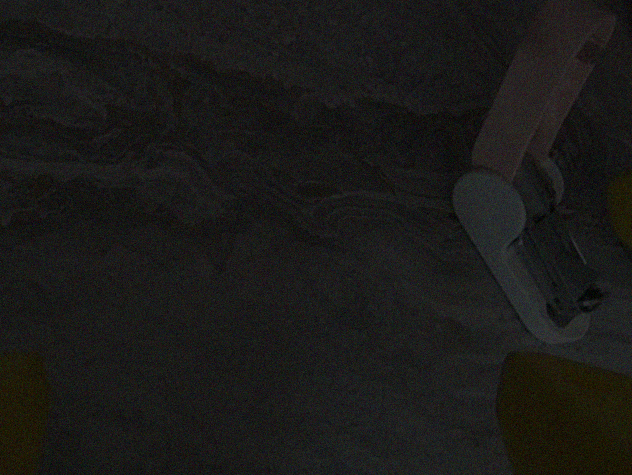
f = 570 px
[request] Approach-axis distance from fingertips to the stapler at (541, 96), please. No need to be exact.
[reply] roughly 0.09 m
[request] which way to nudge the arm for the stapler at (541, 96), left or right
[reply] right
